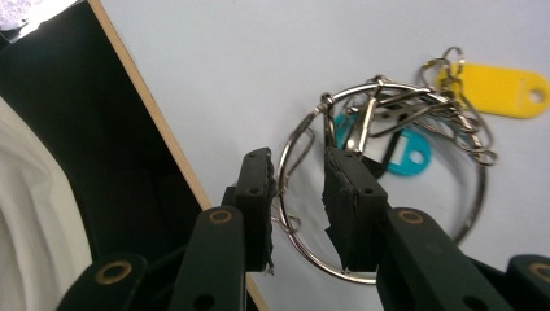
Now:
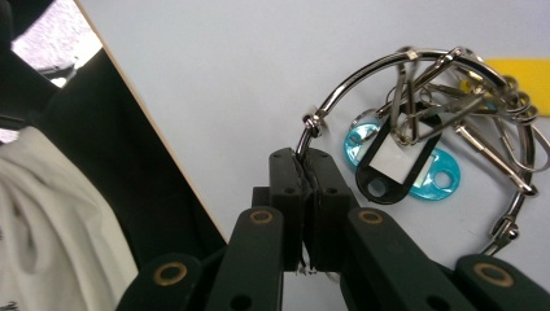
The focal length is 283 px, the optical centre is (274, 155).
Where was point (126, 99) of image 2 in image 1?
[97, 62]
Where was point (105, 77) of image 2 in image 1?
[75, 36]
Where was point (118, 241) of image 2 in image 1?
[69, 211]
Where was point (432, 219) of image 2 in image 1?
[405, 192]
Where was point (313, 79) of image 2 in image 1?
[309, 57]
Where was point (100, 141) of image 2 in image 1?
[60, 103]
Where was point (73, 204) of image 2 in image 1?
[18, 166]
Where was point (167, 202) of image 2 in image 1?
[131, 175]
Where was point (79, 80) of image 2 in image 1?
[42, 35]
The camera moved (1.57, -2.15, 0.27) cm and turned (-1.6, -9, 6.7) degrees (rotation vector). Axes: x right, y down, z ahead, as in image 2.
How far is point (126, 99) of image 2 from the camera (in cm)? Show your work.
In image 1: (97, 62)
Lens distortion: small
Corrected for the turn = (97, 62) rotated by (1.6, 9, -6.7) degrees = (143, 79)
Parallax in y = 79 - 99 = -20 px
Pixels from centre = 79 - 155 = -76 px
Depth = (focal length · move down - pixels from centre · move ahead) / parallax = (283 · (-2.15) - (-76) · 0.27) / (-20) = (-608.45 - (-20.52)) / (-20) = -587.93 / (-20) = 29.4 cm
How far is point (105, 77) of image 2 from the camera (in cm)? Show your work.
In image 1: (75, 36)
Lens distortion: small
Corrected for the turn = (75, 36) rotated by (1.6, 9, -6.7) degrees = (122, 58)
Parallax in y = 58 - 77 = -19 px
Pixels from centre = 58 - 155 = -97 px
Depth = (focal length · move down - pixels from centre · move ahead) / parallax = (283 · (-2.15) - (-97) · 0.27) / (-19) = (-608.45 - (-26.19)) / (-19) = -582.26 / (-19) = 30.6 cm
